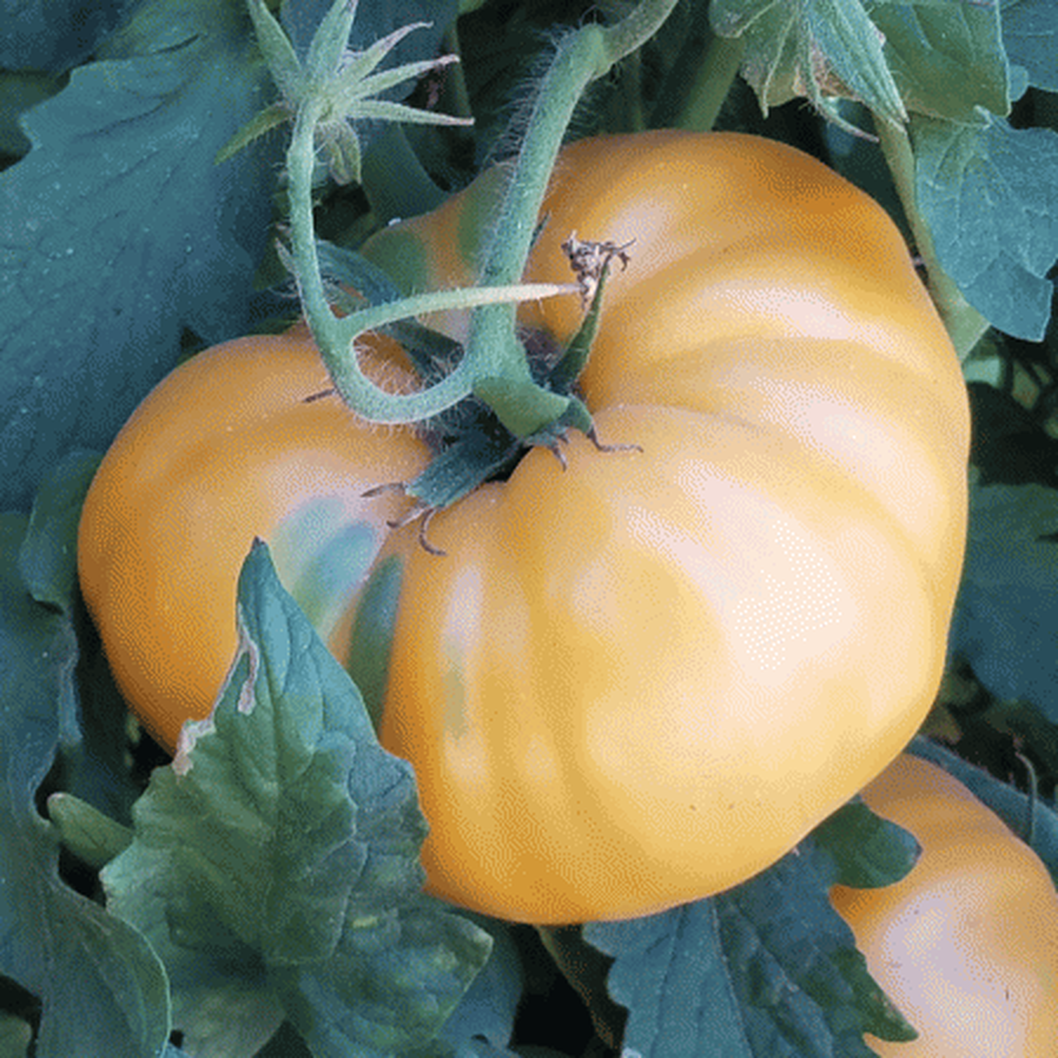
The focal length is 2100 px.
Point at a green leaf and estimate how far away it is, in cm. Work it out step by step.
Position in the image: (293, 856)
Edge pixels: (255, 545), (340, 1054)
Size in pixels = √((340 − 255)² + (1054 − 545)²) = 516 px
True size ≈ 6.5 cm
Depth = focal length × true size ÷ size in pixels = 2100 × 6.5 ÷ 516 = 26.5 cm
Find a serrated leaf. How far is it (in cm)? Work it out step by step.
Position in the image: (750, 971)
Edge pixels: (609, 979), (865, 967)
Size in pixels = √((865 − 609)² + (979 − 967)²) = 256 px
True size ≈ 3.7 cm
Depth = focal length × true size ÷ size in pixels = 2100 × 3.7 ÷ 256 = 30.4 cm
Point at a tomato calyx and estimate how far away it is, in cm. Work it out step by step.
Position in the image: (479, 422)
Edge pixels: (392, 526), (625, 248)
Size in pixels = √((625 − 392)² + (526 − 248)²) = 363 px
True size ≈ 4.7 cm
Depth = focal length × true size ÷ size in pixels = 2100 × 4.7 ÷ 363 = 27.2 cm
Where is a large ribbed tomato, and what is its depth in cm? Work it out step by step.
Position in the image: (604, 571)
Edge pixels: (116, 670), (964, 430)
Size in pixels = √((964 − 116)² + (670 − 430)²) = 881 px
True size ≈ 11.1 cm
Depth = focal length × true size ÷ size in pixels = 2100 × 11.1 ÷ 881 = 26.5 cm
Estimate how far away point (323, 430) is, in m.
0.274
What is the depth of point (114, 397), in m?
0.309
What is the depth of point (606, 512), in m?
0.255
